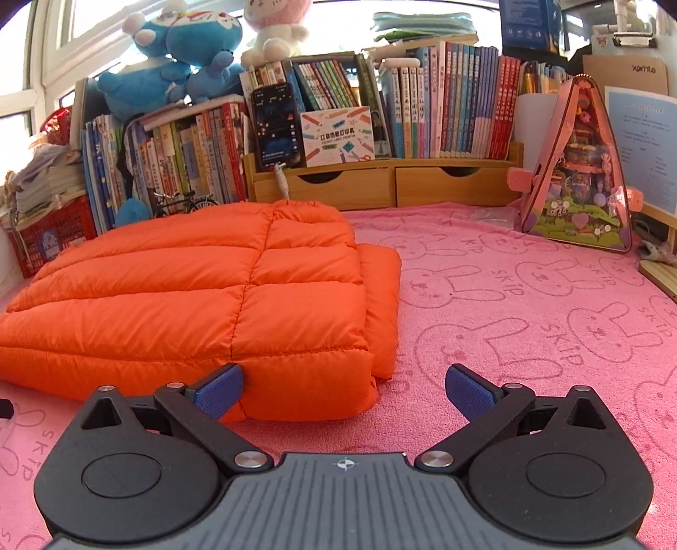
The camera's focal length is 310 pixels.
1. Tell me the distance between the surface at x=337, y=62 and the surface at x=306, y=210. Report lengths in mm.
The distance is about 378 millimeters.
2. Tell me the distance between the surface at x=328, y=72 and the surface at x=481, y=50. Report lengths in mm.
The distance is about 289 millimeters.
3. Tell me the distance between the surface at x=205, y=318 and the surface at x=74, y=284. Report lengths in mm.
The distance is about 151 millimeters.
4. Please tell me whether the surface at x=501, y=364 or the surface at x=328, y=72 is farther from the camera.
The surface at x=328, y=72 sits farther back.
5. Where along the depth axis is the surface at x=74, y=284, counting from the camera, in mm?
190 millimeters.
6. Is the surface at x=205, y=318 out past 110 millimeters from the camera?
Yes
